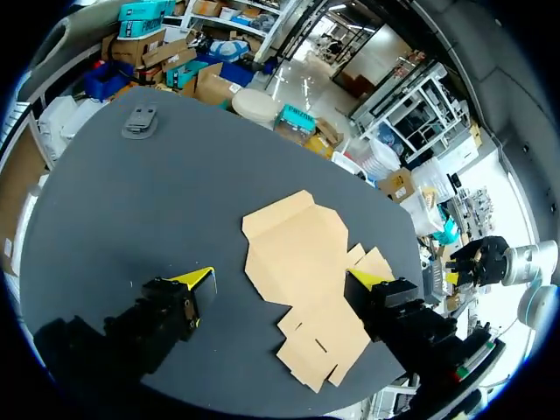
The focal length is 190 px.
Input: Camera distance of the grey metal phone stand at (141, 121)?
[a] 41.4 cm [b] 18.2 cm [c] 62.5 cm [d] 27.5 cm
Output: d
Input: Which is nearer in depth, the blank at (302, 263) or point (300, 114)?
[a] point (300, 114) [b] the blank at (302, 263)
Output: b
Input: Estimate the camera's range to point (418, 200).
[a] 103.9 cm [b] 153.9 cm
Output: a
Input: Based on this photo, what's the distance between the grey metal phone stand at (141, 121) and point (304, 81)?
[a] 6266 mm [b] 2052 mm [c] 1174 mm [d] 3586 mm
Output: d
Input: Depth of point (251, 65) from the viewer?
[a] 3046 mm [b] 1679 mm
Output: b
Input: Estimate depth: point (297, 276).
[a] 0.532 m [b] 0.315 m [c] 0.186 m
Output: b
